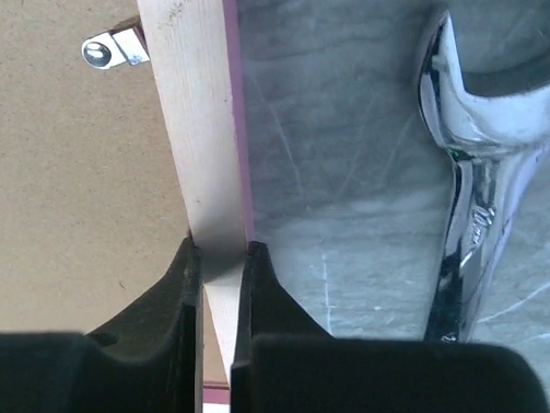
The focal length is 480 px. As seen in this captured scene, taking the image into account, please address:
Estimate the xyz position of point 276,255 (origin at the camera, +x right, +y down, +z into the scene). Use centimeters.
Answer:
(0.0, 1.7, 17.0)

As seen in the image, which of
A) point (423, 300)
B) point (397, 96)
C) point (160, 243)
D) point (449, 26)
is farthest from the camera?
point (423, 300)

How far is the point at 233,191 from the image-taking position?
0.385 ft

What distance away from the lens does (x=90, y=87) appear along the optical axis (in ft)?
0.378

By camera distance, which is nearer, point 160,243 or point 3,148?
point 3,148

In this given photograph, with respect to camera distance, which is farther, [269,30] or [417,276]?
[417,276]

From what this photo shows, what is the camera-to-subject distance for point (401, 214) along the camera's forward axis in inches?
5.96

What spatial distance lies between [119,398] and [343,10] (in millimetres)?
89

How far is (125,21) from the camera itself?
0.334 ft

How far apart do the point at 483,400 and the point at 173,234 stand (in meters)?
0.137

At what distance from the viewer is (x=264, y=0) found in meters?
0.099

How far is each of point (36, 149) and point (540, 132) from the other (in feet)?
0.433

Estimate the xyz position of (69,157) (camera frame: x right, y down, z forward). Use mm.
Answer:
(-60, -14, 134)

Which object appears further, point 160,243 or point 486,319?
point 486,319

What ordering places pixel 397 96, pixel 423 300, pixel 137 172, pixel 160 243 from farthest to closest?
pixel 423 300, pixel 160 243, pixel 137 172, pixel 397 96

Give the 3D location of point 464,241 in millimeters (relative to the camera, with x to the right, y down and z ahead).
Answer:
(60, 11, 155)

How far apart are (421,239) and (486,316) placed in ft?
0.201

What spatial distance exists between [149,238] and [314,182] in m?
0.061

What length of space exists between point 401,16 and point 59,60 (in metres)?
0.080

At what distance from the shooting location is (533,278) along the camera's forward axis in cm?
17.6

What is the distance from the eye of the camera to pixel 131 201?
148 mm

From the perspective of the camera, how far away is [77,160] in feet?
0.442

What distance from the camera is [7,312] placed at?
8.13 inches
